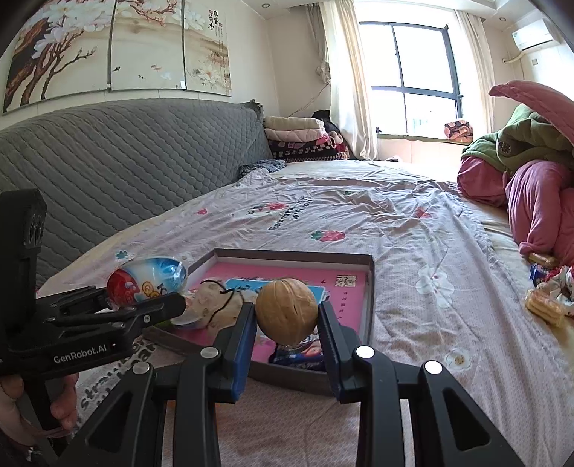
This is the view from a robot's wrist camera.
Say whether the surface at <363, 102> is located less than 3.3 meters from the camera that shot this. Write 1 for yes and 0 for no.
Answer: 1
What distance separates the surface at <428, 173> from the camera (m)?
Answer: 1.10 meters
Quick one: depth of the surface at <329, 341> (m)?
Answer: 0.08 meters
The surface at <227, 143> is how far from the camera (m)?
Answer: 1.37 meters
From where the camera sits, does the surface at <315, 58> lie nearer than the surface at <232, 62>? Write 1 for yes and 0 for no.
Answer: 0
